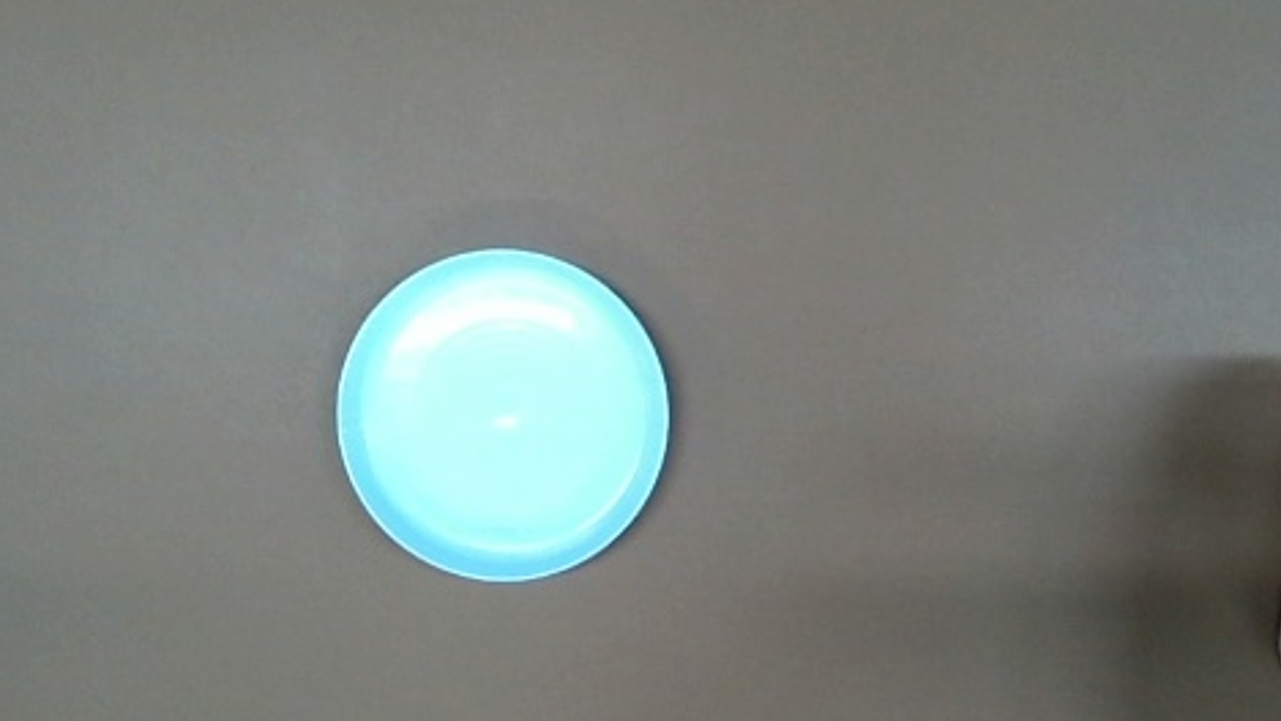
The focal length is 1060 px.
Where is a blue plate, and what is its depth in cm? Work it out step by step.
Location: (503, 419)
Edges: (337, 415), (670, 415)
Size in pixels = 670 - 337 = 333 px
Real size ≈ 18.7 cm
Depth = focal length · real size / size in pixels = 1060 · 18.7 / 333 = 59.5 cm
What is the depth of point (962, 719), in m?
0.620
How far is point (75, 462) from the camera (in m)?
0.610
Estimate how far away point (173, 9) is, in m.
0.595
